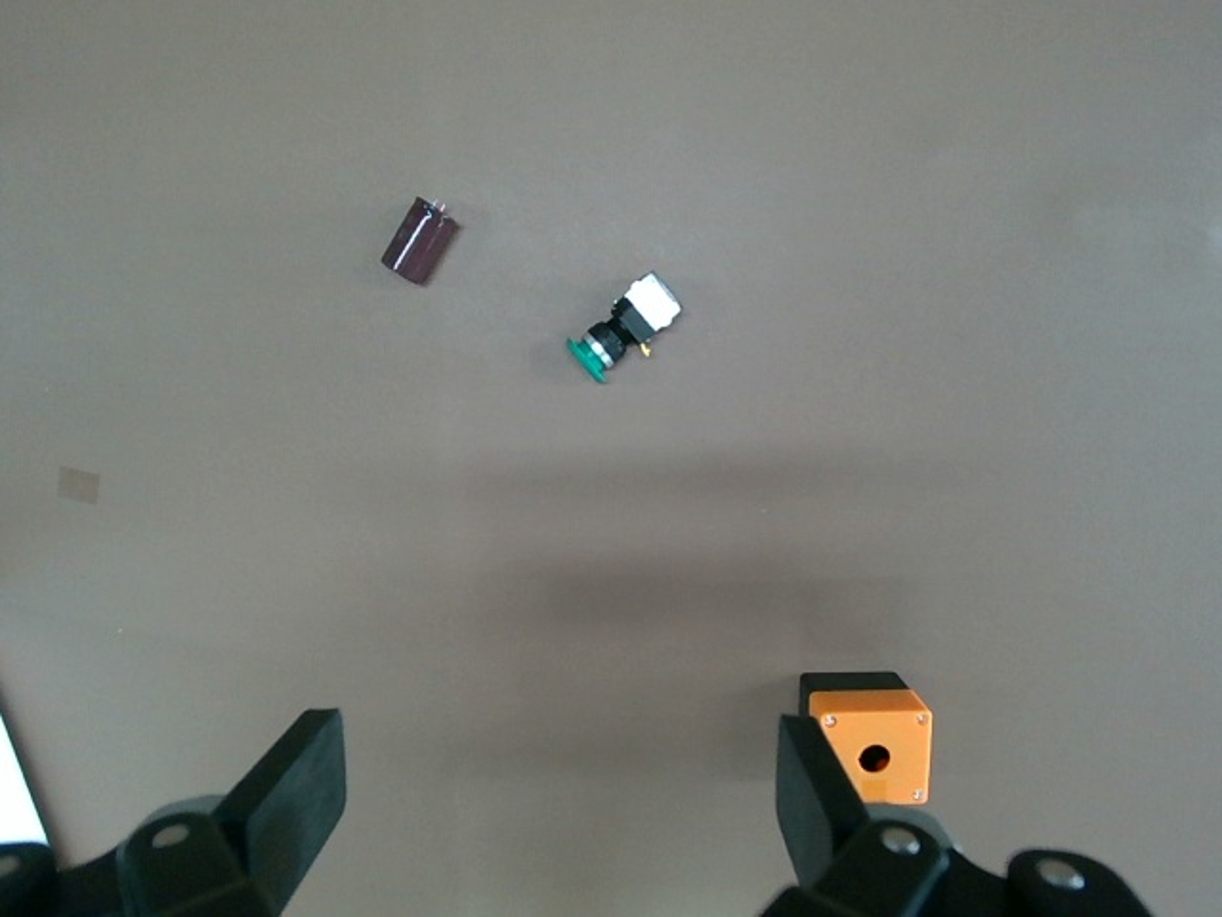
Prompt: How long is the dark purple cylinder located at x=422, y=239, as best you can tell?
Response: 54 millimetres

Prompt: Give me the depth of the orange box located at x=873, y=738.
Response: 507 millimetres

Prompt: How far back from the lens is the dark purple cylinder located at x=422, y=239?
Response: 494 millimetres

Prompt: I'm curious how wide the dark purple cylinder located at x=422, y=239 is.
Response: 33 millimetres

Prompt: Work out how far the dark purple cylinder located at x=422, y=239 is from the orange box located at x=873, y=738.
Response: 458 millimetres

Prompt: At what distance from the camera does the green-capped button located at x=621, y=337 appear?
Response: 506 millimetres

